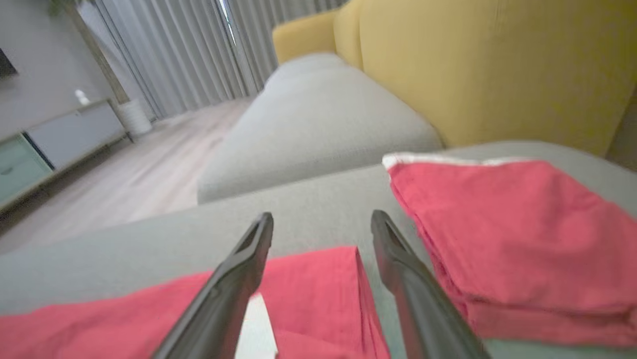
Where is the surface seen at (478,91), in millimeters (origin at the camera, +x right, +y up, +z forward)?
(276, 186, 415)

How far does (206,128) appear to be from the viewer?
2385mm

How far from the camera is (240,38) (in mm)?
3023

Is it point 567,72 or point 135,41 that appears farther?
point 135,41

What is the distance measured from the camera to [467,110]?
0.448 metres

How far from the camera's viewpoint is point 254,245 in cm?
8.7

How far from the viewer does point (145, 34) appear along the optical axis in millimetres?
2951

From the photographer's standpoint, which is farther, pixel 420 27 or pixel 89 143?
pixel 89 143

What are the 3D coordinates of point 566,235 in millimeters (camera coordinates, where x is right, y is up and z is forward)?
(161, -23, 153)

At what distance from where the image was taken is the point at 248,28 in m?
2.975

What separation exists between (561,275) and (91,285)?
405mm

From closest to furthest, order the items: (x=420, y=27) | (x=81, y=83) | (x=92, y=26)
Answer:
(x=420, y=27) < (x=81, y=83) < (x=92, y=26)

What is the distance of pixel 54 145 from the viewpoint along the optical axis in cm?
178.8

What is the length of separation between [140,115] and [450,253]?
3.543m

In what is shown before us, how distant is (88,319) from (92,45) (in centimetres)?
351.8

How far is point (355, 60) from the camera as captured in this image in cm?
141.2

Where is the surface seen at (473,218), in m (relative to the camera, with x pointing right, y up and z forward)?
(0.109, -0.013, 0.170)

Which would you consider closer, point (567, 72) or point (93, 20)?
point (567, 72)

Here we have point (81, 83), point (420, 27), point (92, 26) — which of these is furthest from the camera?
point (92, 26)

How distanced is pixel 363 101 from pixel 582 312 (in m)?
0.622

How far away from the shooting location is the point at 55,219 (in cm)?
141.5

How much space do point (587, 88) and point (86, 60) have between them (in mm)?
3889

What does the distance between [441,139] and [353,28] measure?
3.840 ft
